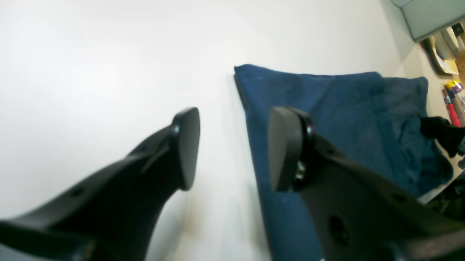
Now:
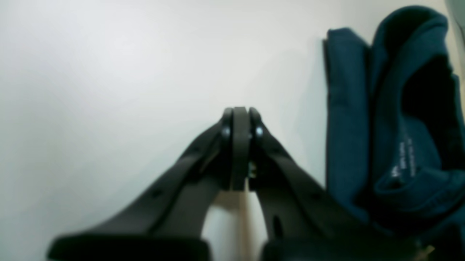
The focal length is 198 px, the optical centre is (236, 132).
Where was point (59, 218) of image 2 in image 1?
out of view
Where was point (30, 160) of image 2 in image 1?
out of view
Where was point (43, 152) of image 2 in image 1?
out of view
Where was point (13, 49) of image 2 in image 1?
out of view
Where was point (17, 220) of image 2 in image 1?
out of view
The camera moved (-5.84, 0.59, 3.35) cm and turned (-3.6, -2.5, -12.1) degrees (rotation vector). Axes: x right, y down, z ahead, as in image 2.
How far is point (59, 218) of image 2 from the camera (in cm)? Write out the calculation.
Match in image 1: out of view, so can't triangulate
Depth by eye ≈ 9.1 cm
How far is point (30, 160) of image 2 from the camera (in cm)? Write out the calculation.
Match in image 1: out of view, so can't triangulate
Depth by eye ≈ 8.8 cm
